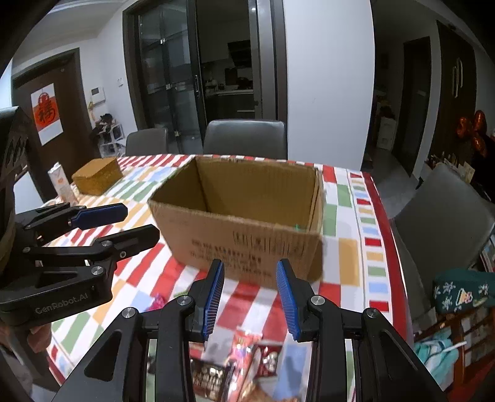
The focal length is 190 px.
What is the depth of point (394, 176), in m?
1.97
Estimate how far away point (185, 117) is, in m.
1.60
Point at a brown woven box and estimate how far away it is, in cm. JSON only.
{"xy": [98, 175], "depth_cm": 54.8}
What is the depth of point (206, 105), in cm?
149.0
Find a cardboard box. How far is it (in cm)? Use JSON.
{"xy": [248, 214], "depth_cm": 39.3}
